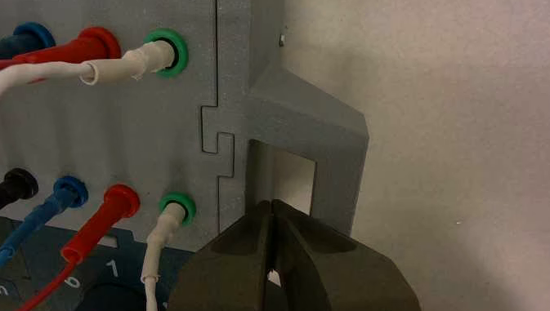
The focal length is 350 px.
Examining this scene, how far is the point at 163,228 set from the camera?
11.5 centimetres

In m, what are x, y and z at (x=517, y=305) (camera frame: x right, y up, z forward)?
(0.151, -0.094, 0.228)

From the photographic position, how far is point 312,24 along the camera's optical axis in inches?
6.89

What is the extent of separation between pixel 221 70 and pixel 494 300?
0.23m

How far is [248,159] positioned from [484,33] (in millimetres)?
130

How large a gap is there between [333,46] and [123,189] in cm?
12.1

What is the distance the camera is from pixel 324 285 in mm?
74

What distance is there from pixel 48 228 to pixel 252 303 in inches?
4.81

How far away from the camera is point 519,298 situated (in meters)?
0.23

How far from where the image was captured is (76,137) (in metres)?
0.12

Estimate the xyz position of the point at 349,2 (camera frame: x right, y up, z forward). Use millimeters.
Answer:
(35, 74, 168)

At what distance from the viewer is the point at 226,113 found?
108 mm

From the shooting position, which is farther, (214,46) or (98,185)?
(98,185)

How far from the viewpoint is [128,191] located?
126 millimetres

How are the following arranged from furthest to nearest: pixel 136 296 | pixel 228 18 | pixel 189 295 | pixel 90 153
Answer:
pixel 136 296 > pixel 90 153 > pixel 228 18 > pixel 189 295

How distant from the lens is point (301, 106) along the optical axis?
0.350 feet

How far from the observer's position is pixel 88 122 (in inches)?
4.62

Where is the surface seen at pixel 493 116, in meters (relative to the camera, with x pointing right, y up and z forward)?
(0.109, 0.020, 0.182)

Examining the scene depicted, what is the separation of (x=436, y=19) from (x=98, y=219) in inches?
6.63

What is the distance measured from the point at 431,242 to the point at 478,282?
0.136 ft

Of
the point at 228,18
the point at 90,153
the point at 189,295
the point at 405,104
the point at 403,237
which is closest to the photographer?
the point at 189,295

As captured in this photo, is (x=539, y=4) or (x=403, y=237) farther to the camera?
(x=403, y=237)

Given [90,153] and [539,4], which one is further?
[539,4]
